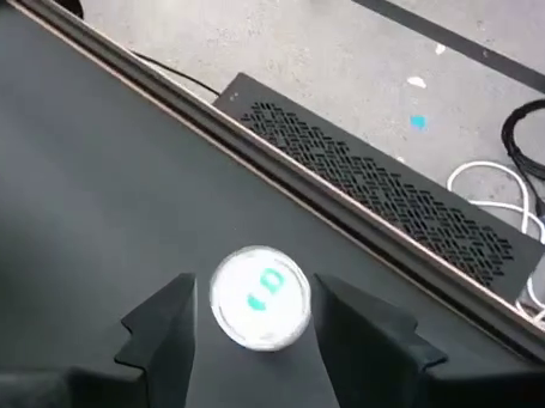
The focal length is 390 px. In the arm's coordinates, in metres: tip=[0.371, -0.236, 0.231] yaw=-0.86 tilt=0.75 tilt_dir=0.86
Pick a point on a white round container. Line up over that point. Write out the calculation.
White round container: at (261, 297)
Spot straight below the gripper: (264, 324)
Gap right in the picture ≈ -0.001 m
Gap up in the picture ≈ 0.014 m
Picture right, in the arm's axes = (cos(yaw), sin(yaw)) = (cos(-0.86), sin(-0.86)) = (0.652, -0.758)
Picture up, in the arm's axes = (-sin(yaw), cos(yaw)) = (0.758, 0.652)
Move = gap right × picture right + gap up × picture up = -0.001 × (0.652, -0.758) + 0.014 × (0.758, 0.652) = (0.010, 0.010) m
Goal = tip + move = (0.371, -0.236) + (0.010, 0.010) = (0.381, -0.226) m
Length of the move = √(0.010² + 0.010²) = 0.014 m
Already lined up (within 0.02 m)? 0.014 < 0.02, so yes
